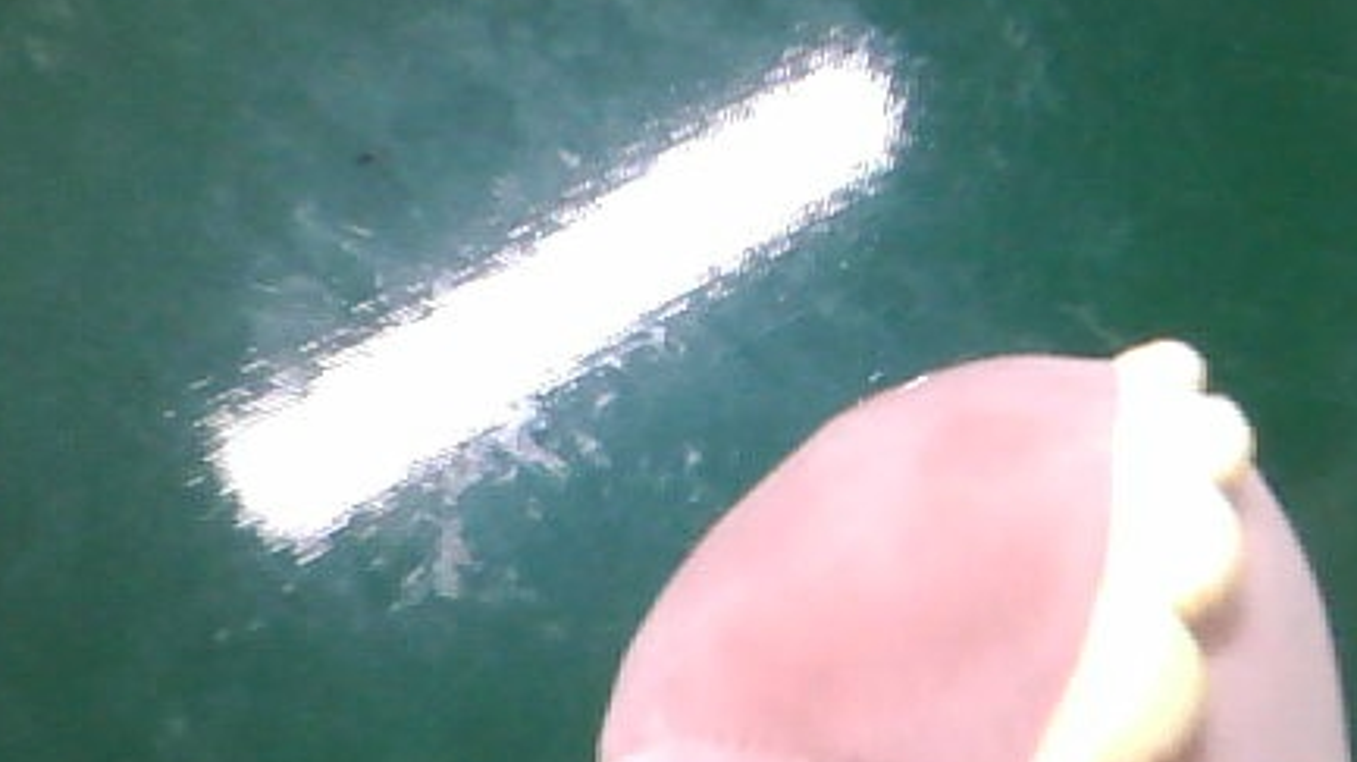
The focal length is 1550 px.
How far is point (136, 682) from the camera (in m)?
0.22
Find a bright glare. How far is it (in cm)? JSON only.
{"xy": [562, 290], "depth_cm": 23.6}
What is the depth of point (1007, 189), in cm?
24.0
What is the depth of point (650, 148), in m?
0.24
